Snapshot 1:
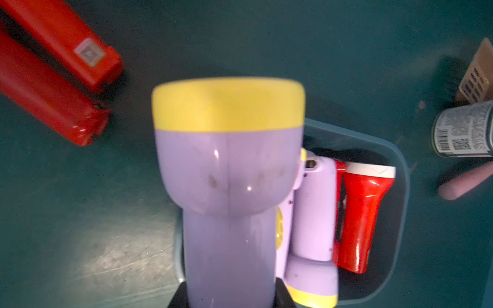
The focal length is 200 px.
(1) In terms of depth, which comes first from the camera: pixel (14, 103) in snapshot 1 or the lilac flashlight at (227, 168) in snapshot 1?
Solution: The lilac flashlight at (227, 168) in snapshot 1.
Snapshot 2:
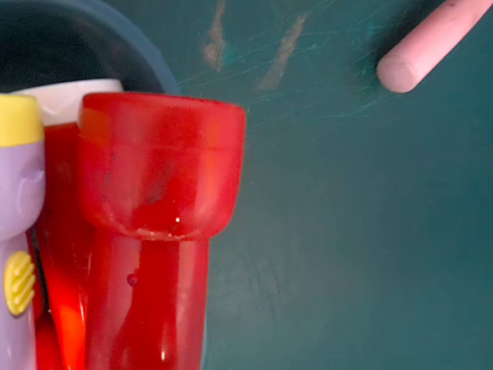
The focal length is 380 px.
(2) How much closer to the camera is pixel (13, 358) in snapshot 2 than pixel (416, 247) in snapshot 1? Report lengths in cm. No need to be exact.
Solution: 26 cm.
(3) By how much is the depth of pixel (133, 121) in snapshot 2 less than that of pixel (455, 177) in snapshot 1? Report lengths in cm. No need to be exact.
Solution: 29 cm.
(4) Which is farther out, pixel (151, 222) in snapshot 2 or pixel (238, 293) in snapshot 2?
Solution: Pixel (238, 293) in snapshot 2.
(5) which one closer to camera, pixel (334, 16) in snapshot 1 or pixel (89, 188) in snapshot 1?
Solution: Pixel (89, 188) in snapshot 1.
